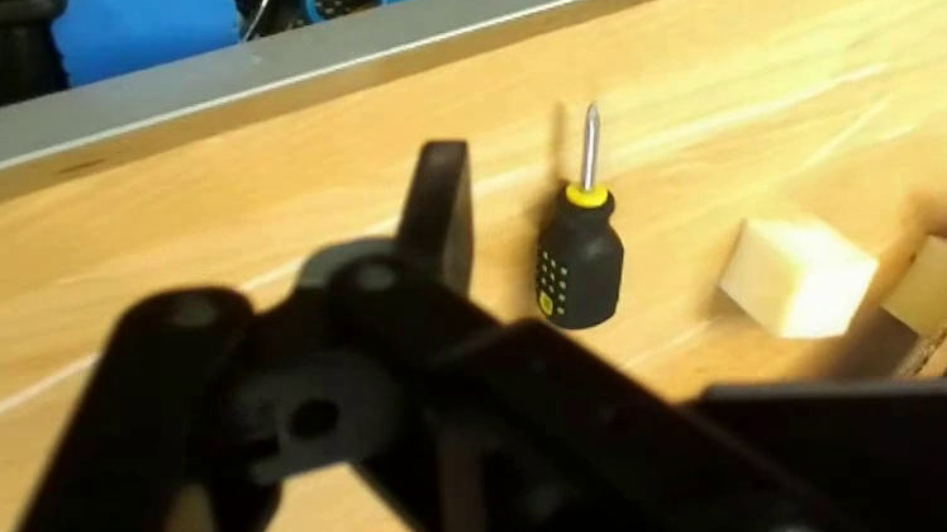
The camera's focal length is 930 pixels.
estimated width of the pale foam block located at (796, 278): 7.1 centimetres
